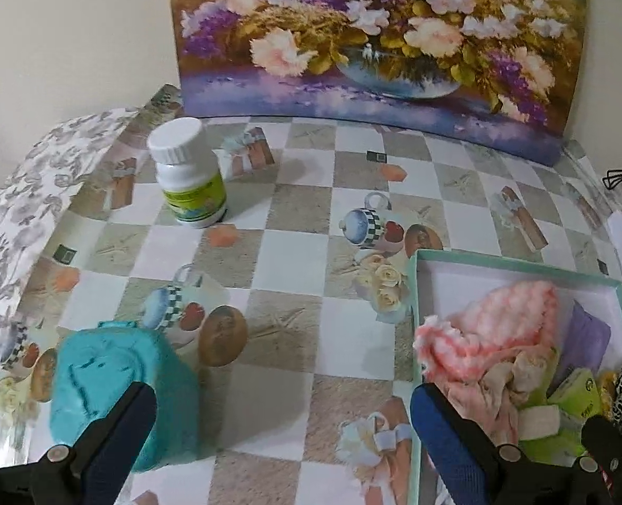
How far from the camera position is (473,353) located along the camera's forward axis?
0.678 feet

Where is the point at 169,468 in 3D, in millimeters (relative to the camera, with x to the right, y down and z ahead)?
(-101, 155, 180)

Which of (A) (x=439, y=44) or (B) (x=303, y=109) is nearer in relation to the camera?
(A) (x=439, y=44)

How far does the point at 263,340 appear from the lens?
0.807ft

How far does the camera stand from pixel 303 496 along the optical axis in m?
0.175

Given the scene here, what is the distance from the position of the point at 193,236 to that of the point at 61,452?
0.270 m

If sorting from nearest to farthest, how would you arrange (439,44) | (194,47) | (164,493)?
(164,493) → (439,44) → (194,47)

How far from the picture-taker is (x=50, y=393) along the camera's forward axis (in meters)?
0.196

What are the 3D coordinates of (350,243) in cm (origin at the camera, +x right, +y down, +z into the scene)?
(3.8, -0.9, 30.4)

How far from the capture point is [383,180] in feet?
1.170

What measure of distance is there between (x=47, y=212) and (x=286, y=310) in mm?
376

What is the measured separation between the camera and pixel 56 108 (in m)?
0.500

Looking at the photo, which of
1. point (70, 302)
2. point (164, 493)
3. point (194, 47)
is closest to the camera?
point (164, 493)

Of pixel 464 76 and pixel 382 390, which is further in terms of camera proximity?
pixel 464 76

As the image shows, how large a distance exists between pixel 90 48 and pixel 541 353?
771 millimetres

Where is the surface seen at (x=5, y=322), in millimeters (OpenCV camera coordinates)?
(-350, 66, 240)

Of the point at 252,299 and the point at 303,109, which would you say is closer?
the point at 252,299

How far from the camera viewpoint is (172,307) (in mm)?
261

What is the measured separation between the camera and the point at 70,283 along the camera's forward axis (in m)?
0.265

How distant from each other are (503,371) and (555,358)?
0.077m

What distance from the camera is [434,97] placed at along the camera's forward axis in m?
0.394

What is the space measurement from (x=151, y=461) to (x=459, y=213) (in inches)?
13.94

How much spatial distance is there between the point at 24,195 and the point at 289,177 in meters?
0.440
